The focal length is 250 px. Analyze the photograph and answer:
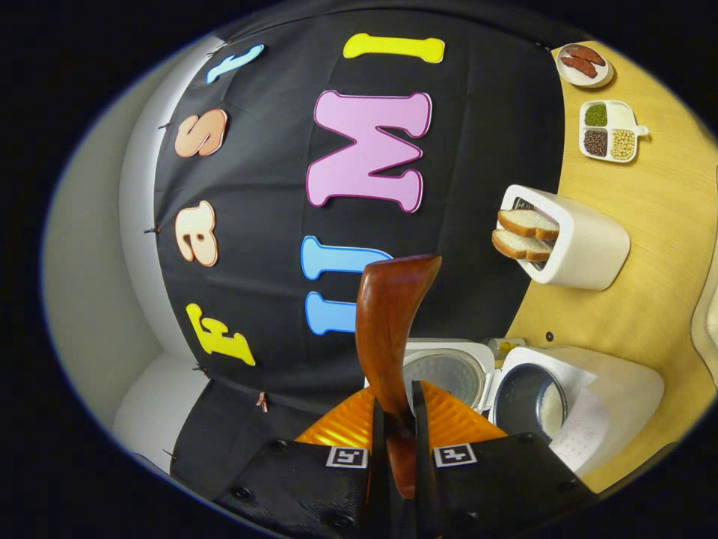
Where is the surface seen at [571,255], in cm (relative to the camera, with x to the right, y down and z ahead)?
(28.1, -2.4, 22.6)

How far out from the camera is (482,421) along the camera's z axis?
0.075 metres

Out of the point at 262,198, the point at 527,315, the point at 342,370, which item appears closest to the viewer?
the point at 527,315

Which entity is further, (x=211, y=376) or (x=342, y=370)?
(x=211, y=376)

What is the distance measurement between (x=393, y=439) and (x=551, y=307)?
547 millimetres

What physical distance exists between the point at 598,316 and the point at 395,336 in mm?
453

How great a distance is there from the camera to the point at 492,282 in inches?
23.53

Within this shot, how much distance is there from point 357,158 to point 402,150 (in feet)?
0.359

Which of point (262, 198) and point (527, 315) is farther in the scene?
point (262, 198)

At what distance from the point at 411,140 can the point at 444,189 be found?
164 millimetres

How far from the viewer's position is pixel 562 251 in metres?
0.235

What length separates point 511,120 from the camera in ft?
1.317

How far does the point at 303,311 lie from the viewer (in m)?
0.723

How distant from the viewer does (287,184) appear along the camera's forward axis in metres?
0.595

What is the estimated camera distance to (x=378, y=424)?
0.281 feet

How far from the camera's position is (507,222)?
0.308m

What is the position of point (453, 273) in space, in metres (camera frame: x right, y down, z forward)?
(0.254, 0.012, 0.610)

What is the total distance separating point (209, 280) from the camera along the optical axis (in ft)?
2.492

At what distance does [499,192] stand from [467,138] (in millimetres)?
175

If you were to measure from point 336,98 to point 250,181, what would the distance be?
0.354m

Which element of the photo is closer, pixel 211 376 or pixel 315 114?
pixel 315 114

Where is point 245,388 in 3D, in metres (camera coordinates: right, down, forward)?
(-0.518, 0.569, 0.834)

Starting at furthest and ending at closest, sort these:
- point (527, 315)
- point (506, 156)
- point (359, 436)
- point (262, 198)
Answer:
point (262, 198) → point (527, 315) → point (506, 156) → point (359, 436)
